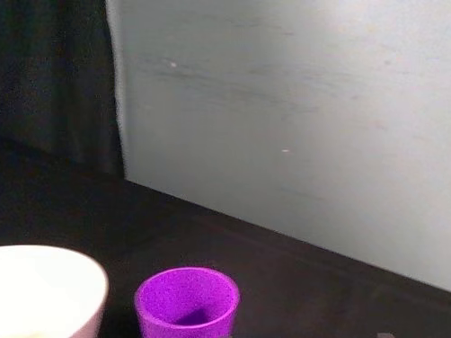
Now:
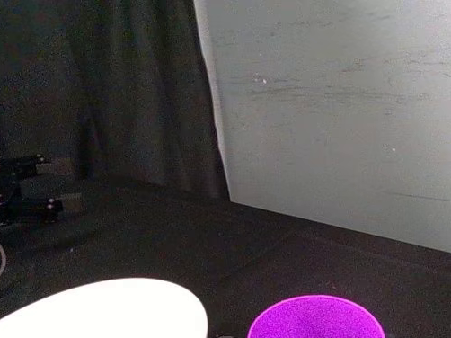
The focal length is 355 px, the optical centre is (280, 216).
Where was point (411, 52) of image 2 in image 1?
[307, 69]
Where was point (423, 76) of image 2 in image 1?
[315, 92]
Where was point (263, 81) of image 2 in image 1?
[172, 64]
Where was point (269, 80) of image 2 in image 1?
[178, 64]
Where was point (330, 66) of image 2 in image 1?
[237, 64]
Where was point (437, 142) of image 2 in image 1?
[320, 150]
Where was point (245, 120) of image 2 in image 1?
[150, 99]
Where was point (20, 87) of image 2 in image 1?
out of view
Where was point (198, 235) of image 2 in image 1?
[93, 210]
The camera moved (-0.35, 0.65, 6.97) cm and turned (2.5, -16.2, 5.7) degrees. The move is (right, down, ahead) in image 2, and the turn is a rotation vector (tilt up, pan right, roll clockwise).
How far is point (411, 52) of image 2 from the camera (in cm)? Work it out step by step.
Same point in image 1: (307, 69)
Lens distortion: small
Corrected for the turn = (307, 69) rotated by (-2.5, 16.2, -5.7) degrees = (396, 72)
Disparity in y = 72 - 52 = 20 px
Pixels from centre = 72 - 216 = -144 px
Depth = (focal length × move down - pixels from centre × move ahead) / disparity = (355 × 0.65 - (-144) × 6.97) / 20 = (230.75 - (-1003.68)) / 20 = 1234.43 / 20 = 61.7 cm
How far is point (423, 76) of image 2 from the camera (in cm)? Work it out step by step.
Same point in image 1: (315, 92)
Lens distortion: small
Corrected for the turn = (315, 92) rotated by (-2.5, 16.2, -5.7) degrees = (408, 94)
Disparity in y = 94 - 76 = 18 px
Pixels from centre = 94 - 216 = -122 px
Depth = (focal length × move down - pixels from centre × move ahead) / disparity = (355 × 0.65 - (-122) × 6.97) / 18 = (230.75 - (-850.34)) / 18 = 1081.09 / 18 = 60.1 cm
